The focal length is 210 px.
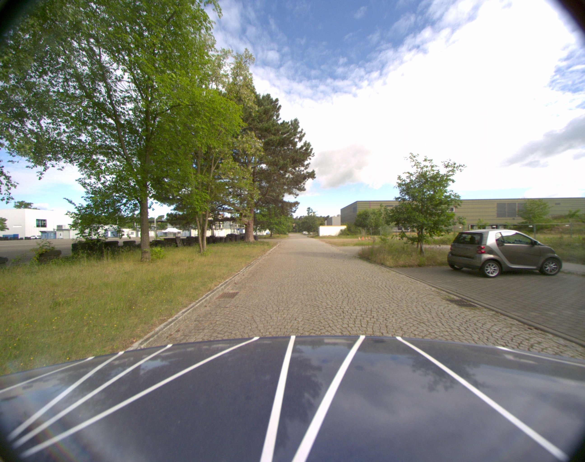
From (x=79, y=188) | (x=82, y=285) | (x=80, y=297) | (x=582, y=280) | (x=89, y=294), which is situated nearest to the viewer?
(x=80, y=297)

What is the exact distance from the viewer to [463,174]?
9583 mm

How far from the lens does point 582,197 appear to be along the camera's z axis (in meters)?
60.8

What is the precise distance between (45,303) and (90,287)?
1104mm

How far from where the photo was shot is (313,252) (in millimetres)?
15878

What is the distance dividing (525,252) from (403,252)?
601 centimetres

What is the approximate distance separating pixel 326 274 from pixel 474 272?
16.0 ft

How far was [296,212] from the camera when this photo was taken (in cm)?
2954

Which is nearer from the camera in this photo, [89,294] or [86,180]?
[89,294]

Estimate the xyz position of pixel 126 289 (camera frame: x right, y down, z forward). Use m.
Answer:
(-4.14, 1.39, 5.10)

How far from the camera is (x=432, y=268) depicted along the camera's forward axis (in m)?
8.94

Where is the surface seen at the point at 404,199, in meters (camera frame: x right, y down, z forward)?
(5.91, -1.81, 10.97)

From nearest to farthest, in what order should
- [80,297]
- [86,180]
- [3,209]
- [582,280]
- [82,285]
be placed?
[80,297] → [82,285] → [3,209] → [582,280] → [86,180]

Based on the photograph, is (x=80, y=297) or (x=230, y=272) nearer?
(x=80, y=297)

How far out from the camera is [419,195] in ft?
31.8

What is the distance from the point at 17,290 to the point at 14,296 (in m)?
0.64

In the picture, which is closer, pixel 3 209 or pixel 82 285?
pixel 82 285

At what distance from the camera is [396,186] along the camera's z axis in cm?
1175

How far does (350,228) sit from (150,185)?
4406cm

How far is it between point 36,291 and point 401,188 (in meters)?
13.9

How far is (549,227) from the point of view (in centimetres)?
4299

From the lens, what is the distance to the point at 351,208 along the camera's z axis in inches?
2684

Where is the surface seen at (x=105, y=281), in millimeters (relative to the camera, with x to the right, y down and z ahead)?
(-5480, 1395, 5979)
